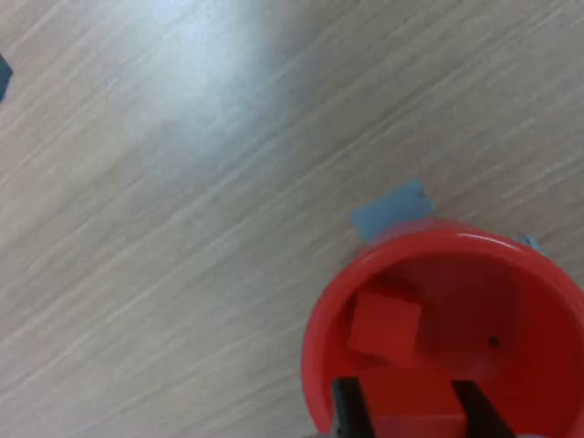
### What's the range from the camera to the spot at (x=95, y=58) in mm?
254

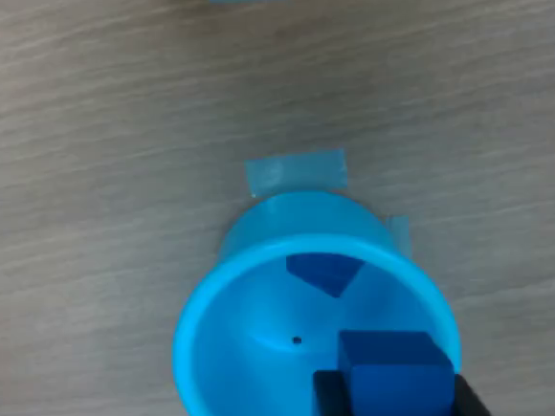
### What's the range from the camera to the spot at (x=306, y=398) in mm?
258

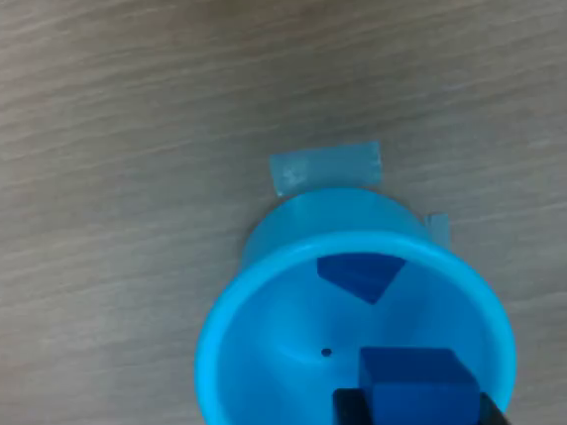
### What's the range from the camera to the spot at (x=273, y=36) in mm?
226

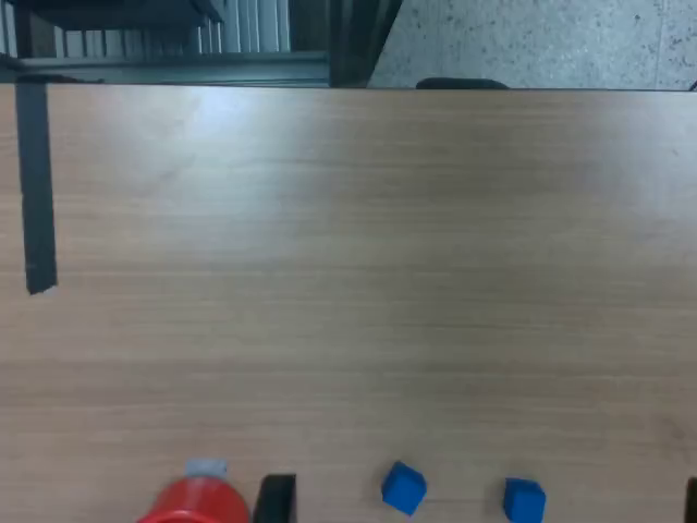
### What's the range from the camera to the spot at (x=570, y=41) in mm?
1251

